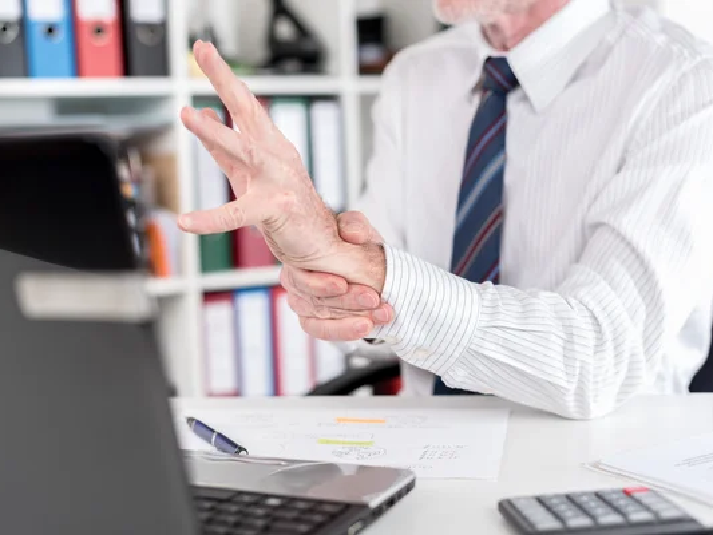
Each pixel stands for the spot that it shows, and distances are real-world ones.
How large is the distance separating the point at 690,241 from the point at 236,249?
60.3 inches

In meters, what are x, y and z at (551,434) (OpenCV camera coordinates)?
(0.20, 0.17, 1.02)

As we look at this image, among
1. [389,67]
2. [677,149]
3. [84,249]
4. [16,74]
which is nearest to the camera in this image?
[84,249]

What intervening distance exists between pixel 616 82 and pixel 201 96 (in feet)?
4.26

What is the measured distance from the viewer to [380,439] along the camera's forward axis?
1002mm

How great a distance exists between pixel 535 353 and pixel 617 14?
67 cm

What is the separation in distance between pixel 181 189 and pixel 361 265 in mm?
1454

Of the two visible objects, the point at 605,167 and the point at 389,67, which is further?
the point at 389,67

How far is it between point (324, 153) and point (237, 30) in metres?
0.48

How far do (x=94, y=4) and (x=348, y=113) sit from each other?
0.73 m

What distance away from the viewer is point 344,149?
269 centimetres

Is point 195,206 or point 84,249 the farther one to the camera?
point 195,206

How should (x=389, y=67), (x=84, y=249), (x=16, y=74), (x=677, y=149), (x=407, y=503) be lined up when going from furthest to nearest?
(x=16, y=74)
(x=389, y=67)
(x=677, y=149)
(x=407, y=503)
(x=84, y=249)

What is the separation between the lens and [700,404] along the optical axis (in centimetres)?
110

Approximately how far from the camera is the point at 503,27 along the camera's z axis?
1.57 meters

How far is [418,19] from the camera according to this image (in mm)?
2890

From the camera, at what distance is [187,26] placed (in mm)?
2586

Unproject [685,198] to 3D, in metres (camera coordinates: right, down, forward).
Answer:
(0.40, -0.08, 1.24)

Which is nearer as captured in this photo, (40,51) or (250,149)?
(250,149)

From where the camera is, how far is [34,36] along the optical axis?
221 centimetres

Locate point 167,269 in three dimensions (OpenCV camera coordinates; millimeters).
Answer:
(-459, 5, 2427)

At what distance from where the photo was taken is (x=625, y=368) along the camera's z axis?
1152 mm

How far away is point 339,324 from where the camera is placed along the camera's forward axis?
1062 millimetres
